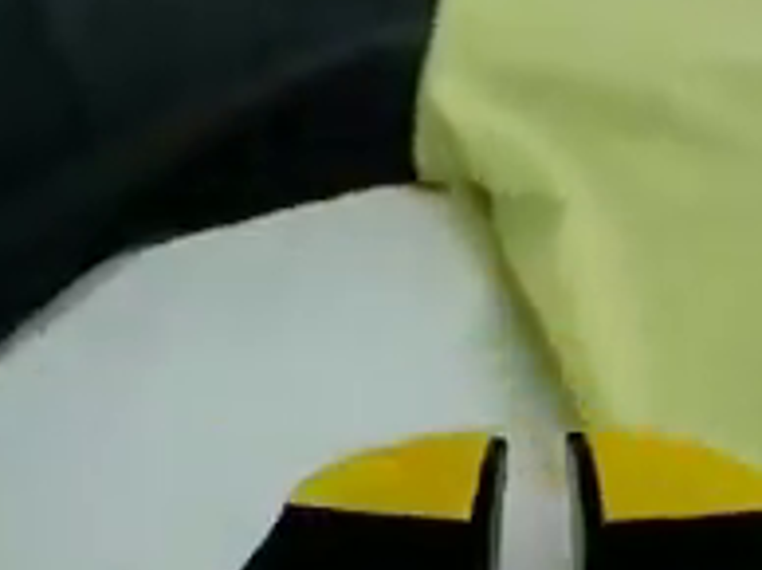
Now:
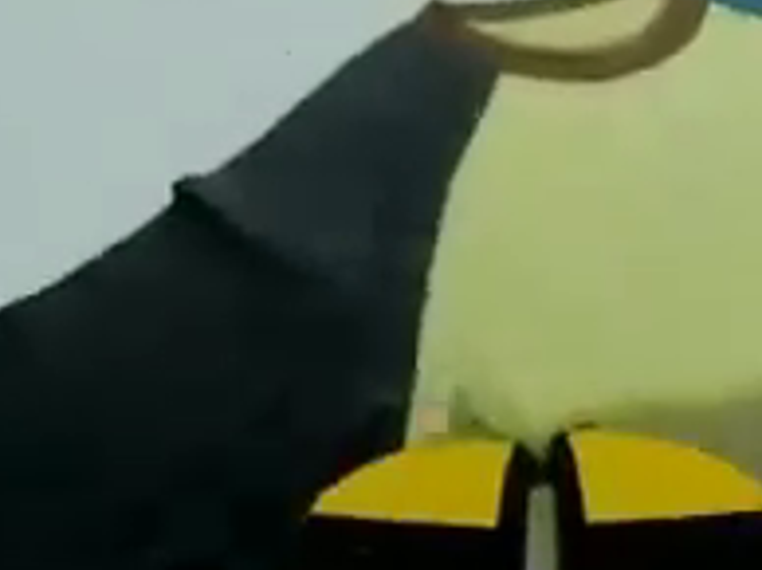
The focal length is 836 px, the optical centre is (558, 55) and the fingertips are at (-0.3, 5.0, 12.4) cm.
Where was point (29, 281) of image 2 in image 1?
out of view
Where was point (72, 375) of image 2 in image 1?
[95, 15]
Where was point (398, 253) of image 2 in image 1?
out of view
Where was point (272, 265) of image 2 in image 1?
out of view
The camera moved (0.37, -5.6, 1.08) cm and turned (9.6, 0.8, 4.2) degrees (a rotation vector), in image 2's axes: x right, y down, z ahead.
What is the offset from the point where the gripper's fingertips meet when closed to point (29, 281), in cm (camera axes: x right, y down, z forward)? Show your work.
Match in image 1: out of view, so can't triangulate
Estimated depth ≈ 21.9 cm
Right of the camera ≈ -16.7 cm
Down from the camera ≈ 7.1 cm
From the fingertips = (right, down, depth) - fingertips = (-16.7, 7.1, 21.9) - (-0.3, 5.0, 12.4) = (-16.4, 2.1, 9.5) cm
Would closing now pinch that exact spot? no
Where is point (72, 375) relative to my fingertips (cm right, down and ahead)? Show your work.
Match in image 1: (95, 15)
Lens distortion: too large to triangulate
Estimated depth ≈ 19.5 cm
Right of the camera ≈ -13.8 cm
Down from the camera ≈ 9.1 cm
From the fingertips = (right, down, depth) - fingertips = (-13.8, 9.1, 19.5) - (-0.3, 5.0, 12.4) = (-13.5, 4.1, 7.1) cm
Would closing now pinch that exact spot? no
